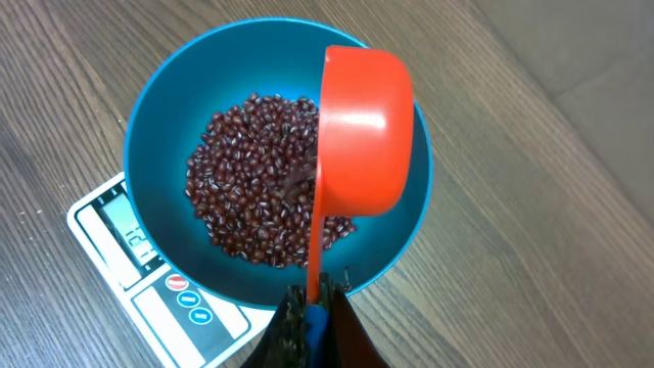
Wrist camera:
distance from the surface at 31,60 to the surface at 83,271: 0.177 m.
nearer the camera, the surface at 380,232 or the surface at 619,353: The surface at 380,232.
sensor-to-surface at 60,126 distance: 0.259 m.
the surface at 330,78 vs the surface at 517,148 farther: The surface at 517,148.
